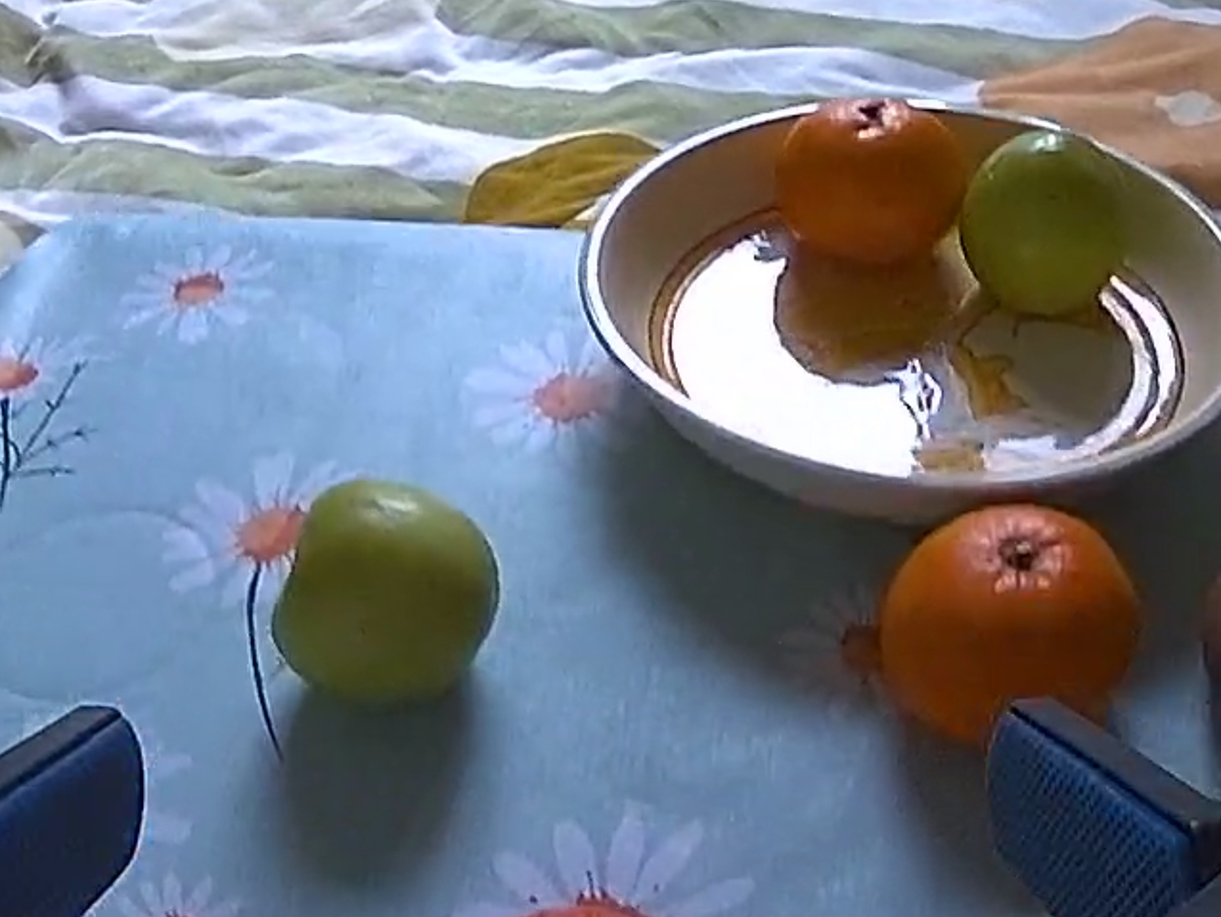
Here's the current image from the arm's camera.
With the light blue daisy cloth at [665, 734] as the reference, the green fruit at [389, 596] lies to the left in the picture.
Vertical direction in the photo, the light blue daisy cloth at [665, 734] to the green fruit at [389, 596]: up.
